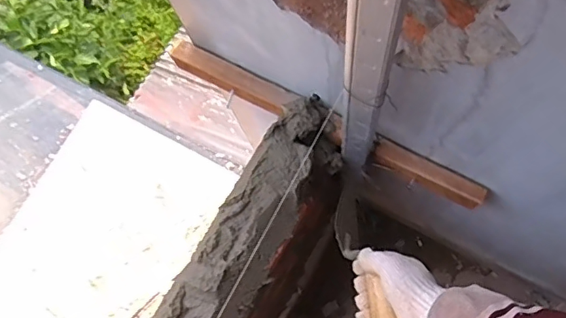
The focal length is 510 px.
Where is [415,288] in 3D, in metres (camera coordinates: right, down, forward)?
(0.146, 0.142, 0.551)

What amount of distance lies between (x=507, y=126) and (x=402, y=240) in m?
0.855

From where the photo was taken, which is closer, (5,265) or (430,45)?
(430,45)

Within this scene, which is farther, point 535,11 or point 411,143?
point 411,143

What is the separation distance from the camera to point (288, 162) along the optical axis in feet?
2.331

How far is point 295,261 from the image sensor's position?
0.949 m

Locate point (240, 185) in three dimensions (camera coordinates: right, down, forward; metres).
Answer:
(-0.057, 0.036, 0.708)

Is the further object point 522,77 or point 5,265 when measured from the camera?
point 5,265

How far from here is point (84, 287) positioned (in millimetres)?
2380

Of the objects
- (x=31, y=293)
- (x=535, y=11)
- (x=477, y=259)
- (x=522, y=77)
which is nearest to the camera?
(x=535, y=11)

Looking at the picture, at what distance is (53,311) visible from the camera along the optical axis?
2380mm

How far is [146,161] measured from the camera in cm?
241.9

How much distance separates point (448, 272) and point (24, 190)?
2119 mm

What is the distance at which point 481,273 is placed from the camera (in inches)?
49.98

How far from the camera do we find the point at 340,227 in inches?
27.17

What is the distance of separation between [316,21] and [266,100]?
10.51 inches

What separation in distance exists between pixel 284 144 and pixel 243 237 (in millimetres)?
141

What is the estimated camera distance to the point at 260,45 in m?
0.673

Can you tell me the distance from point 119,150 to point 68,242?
48.0 centimetres

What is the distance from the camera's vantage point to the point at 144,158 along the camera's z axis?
242.8cm

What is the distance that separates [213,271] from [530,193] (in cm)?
42.5

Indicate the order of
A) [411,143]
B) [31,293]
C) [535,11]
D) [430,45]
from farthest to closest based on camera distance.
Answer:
[31,293] > [411,143] > [430,45] > [535,11]

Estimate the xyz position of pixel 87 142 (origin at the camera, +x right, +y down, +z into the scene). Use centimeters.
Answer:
(-94.4, -8.1, 257.7)
